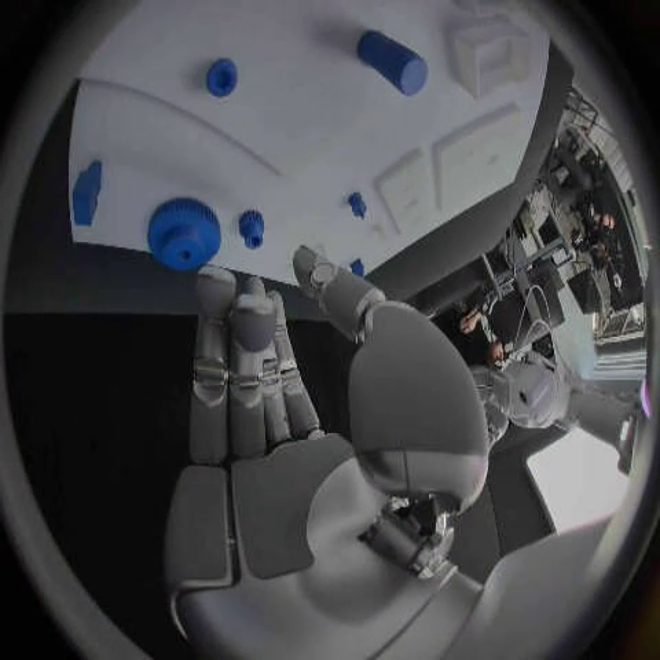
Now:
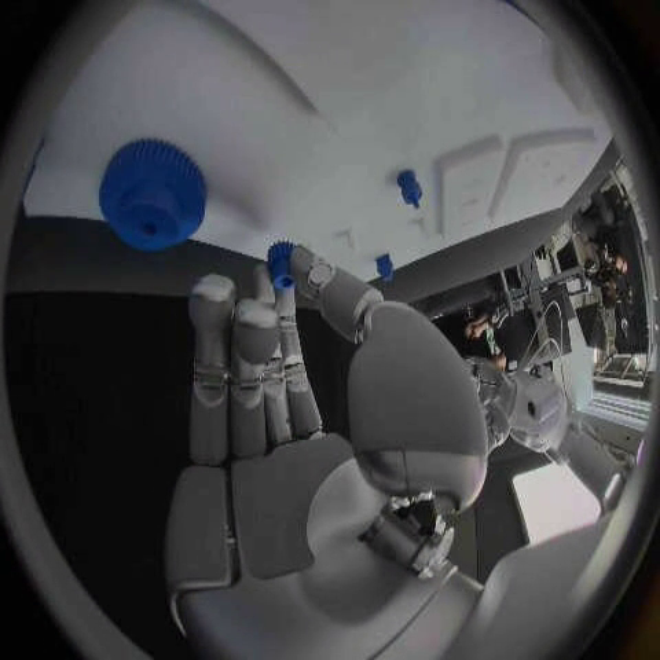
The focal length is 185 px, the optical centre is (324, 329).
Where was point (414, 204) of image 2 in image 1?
[361, 216]
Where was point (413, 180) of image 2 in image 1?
[359, 199]
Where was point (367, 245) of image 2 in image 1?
[340, 254]
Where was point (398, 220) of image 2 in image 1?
[358, 230]
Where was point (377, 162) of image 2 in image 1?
[330, 194]
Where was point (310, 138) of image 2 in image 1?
[283, 188]
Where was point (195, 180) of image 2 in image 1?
[214, 222]
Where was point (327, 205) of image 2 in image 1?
[302, 228]
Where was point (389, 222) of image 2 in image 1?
[352, 232]
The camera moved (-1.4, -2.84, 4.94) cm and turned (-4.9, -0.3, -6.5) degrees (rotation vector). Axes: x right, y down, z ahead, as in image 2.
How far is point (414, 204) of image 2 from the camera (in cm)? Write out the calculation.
Same point in image 1: (361, 216)
Lens distortion: too large to triangulate
Depth by eye ≈ 10.3 cm
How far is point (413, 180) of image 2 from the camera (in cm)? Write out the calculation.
Same point in image 1: (359, 199)
Lens distortion: too large to triangulate
Depth by eye ≈ 9.8 cm
